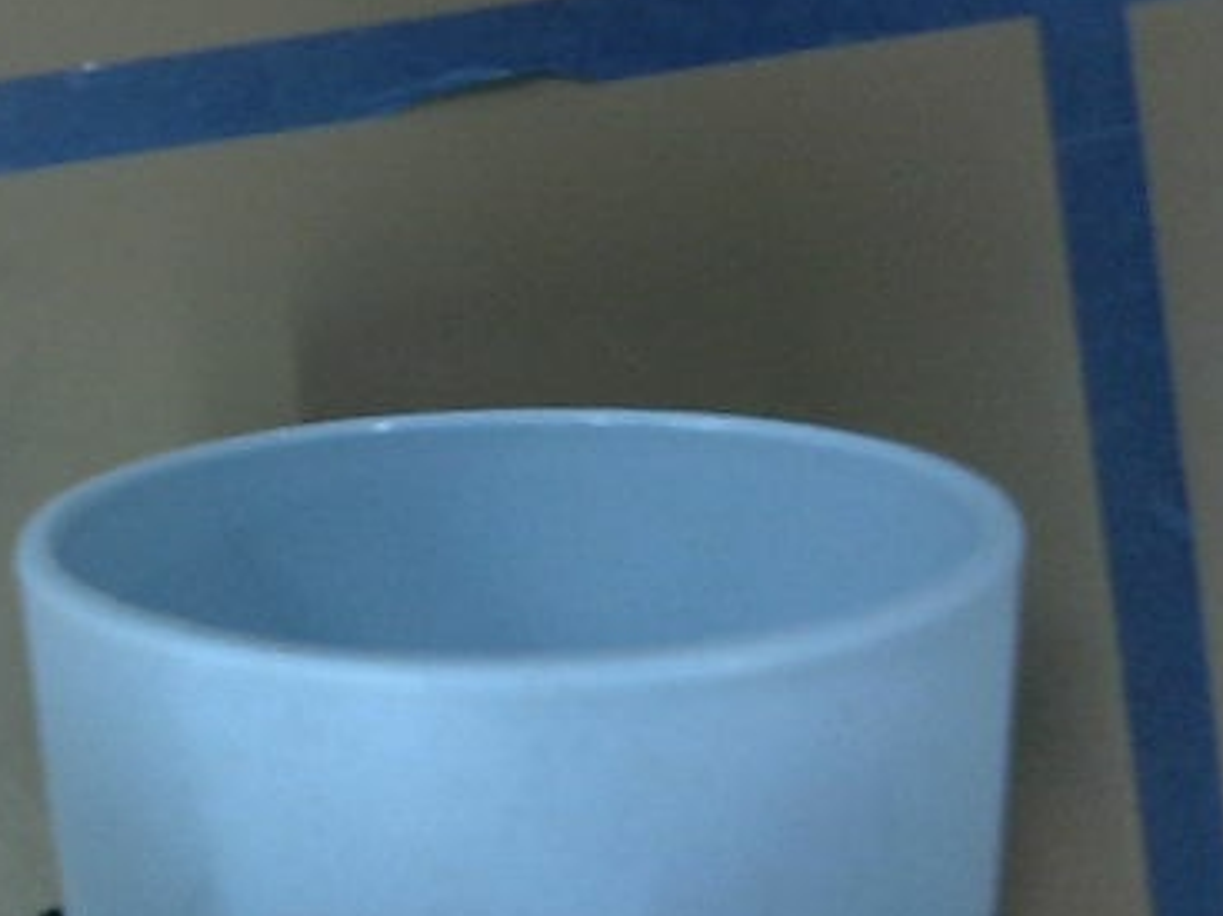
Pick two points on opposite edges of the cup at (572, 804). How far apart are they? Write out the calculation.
Physical size: about 8.0 cm
Endpoints: (51, 804), (1001, 804)
Size in pixels = 1001 - 51 = 950 px
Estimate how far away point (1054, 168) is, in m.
0.169
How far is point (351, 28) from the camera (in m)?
0.166
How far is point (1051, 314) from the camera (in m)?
0.170
